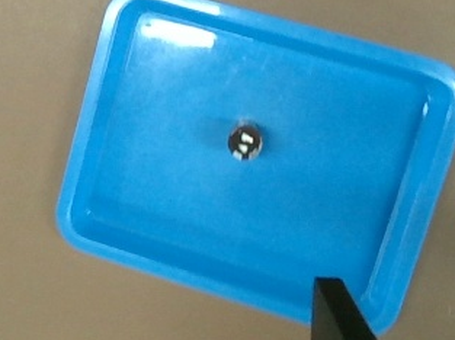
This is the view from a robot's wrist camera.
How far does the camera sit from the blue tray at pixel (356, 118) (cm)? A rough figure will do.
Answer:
53cm.
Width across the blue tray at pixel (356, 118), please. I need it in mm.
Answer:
334mm.
